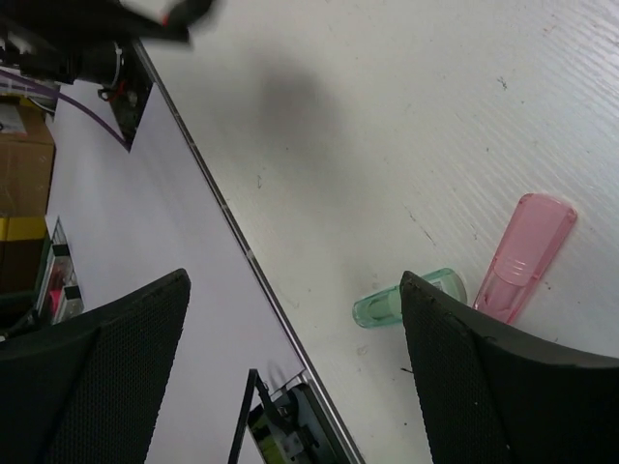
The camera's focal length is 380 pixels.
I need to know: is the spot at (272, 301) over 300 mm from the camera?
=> yes
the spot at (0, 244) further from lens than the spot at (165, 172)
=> yes
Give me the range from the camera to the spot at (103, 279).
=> 676 mm
